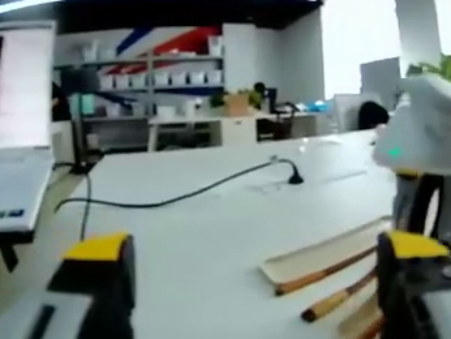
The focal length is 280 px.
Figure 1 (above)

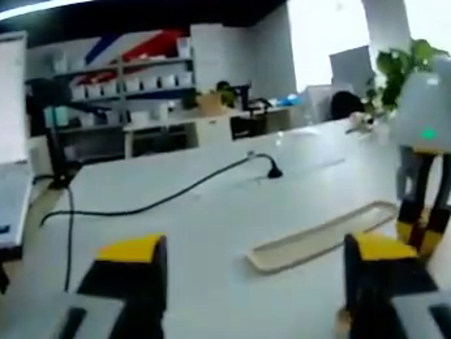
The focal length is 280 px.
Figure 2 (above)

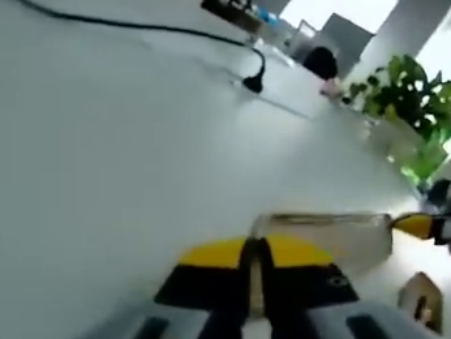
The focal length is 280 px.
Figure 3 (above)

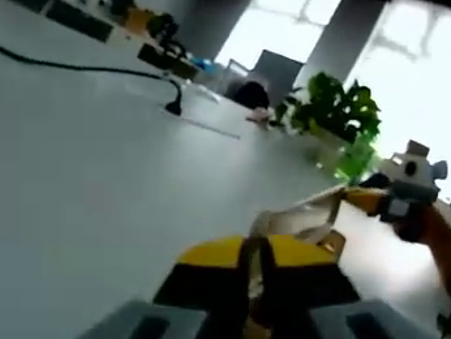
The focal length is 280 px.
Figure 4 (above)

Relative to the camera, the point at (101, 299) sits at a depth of 0.13 meters.
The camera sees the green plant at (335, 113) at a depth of 0.97 meters.
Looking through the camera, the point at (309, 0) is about 3.00 meters away.
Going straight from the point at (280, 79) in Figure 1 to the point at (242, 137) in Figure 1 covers 2.83 meters.
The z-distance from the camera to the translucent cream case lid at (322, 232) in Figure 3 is 0.19 meters.
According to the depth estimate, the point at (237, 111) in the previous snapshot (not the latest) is 0.33 meters from the camera.
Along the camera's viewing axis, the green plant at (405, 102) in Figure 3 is 0.75 meters out.
